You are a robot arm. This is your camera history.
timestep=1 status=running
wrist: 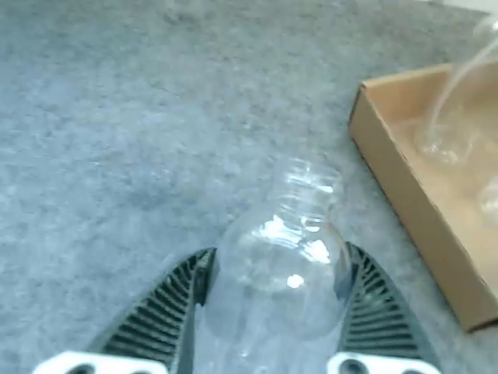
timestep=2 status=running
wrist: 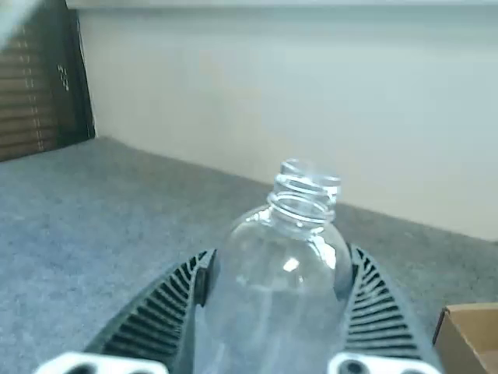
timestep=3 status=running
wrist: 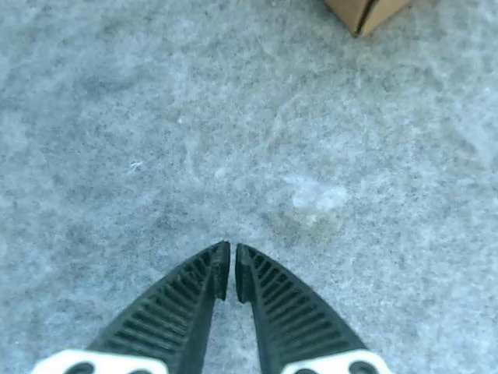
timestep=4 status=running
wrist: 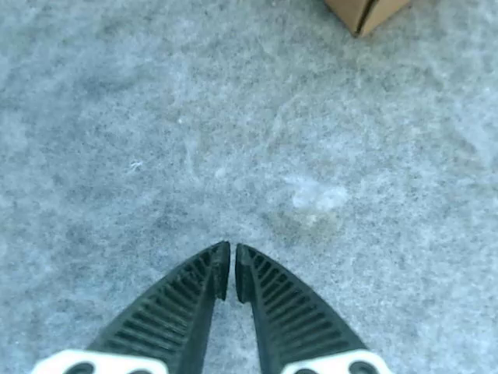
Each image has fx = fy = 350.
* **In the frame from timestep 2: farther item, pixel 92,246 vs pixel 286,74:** Pixel 286,74.
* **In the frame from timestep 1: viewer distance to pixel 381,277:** 108 millimeters.
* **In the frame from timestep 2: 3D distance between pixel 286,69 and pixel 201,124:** 181 millimeters.
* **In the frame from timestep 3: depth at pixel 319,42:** 149 millimeters.
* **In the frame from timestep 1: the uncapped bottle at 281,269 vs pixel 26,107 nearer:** The uncapped bottle at 281,269.
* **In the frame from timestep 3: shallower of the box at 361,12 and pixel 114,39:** The box at 361,12.
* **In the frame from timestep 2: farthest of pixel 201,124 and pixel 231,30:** Pixel 201,124.
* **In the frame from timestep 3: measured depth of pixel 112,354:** 75 millimeters.
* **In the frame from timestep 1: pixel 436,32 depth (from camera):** 333 millimeters.
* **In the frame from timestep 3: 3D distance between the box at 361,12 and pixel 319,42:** 21 millimeters.
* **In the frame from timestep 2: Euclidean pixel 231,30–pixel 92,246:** 340 millimeters.
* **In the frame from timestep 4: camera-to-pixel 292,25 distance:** 151 millimeters.
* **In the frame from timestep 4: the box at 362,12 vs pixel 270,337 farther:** The box at 362,12.
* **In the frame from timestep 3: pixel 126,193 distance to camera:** 144 millimeters.
